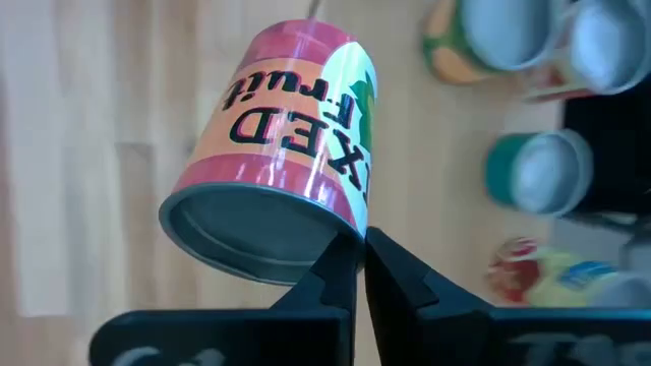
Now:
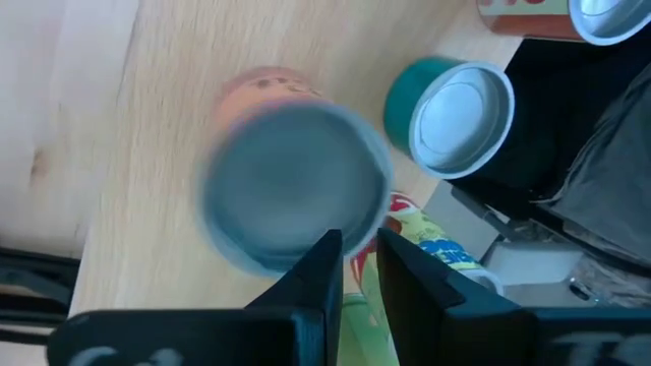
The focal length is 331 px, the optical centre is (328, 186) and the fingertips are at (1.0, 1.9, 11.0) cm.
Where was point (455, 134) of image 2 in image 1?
[547, 183]
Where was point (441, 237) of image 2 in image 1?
[578, 260]
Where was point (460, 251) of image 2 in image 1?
[599, 266]
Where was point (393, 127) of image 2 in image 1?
[497, 194]
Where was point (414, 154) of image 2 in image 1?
[522, 207]
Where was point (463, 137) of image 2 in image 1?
[554, 181]
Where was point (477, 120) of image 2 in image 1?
[560, 166]
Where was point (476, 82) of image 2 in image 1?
[548, 143]
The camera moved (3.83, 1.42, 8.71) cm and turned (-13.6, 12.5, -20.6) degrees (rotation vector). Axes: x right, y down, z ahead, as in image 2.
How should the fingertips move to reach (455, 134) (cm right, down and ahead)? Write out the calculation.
Same point in image 1: (547, 183)
Lens distortion: small
With the camera's turn undone = (547, 183) rotated by (13.6, -12.5, 20.6) degrees = (459, 167)
Parallax in y = 167 - 134 = 33 px
Pixels from centre = 167 - 186 = -19 px
Depth = (focal length × move down - pixels from centre × move ahead) / parallax = (331 × 1.42 - (-19) × 8.71) / 33 = (470.02 - (-165.49)) / 33 = 635.51 / 33 = 19.3 cm
Right of the camera = (x - centre x) × depth / focal length = (455 - 328) × 19.3 / 331 = 7.4 cm
Down from the camera = (y - centre y) × depth / focal length = (134 - 186) × 19.3 / 331 = -3.0 cm
From the fingertips = (right, down, depth) - fingertips = (7.4, -3.0, 19.3) - (1.0, 1.9, 11.0) = (6.4, -4.9, 8.3) cm
Between the fingers? no
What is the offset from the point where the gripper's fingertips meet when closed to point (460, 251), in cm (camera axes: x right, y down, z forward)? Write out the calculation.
Same point in image 1: (599, 266)
Lens distortion: small
With the camera's turn undone = (599, 266) rotated by (13.6, -12.5, 20.6) degrees = (463, 245)
Parallax in y = 245 - 251 = -6 px, too small to triangulate
Depth by eye ≈ 17.4 cm
Right of the camera = (x - centre x) × depth / focal length = (460 - 328) × 17.4 / 331 = 6.9 cm
Down from the camera = (y - centre y) × depth / focal length = (251 - 186) × 17.4 / 331 = 3.4 cm
From the fingertips = (right, down, depth) - fingertips = (6.9, 3.4, 17.4) - (1.0, 1.9, 11.0) = (5.9, 1.5, 6.4) cm
Between the fingers? no
